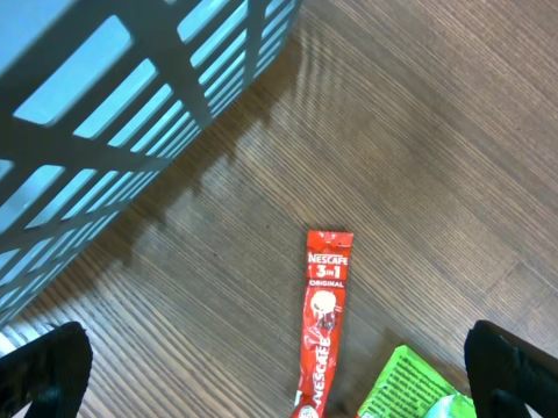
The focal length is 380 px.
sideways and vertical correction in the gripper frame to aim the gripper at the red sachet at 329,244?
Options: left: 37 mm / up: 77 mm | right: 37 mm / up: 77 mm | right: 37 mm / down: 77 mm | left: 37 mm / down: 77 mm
right: 37 mm / down: 77 mm
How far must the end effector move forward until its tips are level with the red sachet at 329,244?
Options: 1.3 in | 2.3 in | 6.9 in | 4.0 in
6.9 in
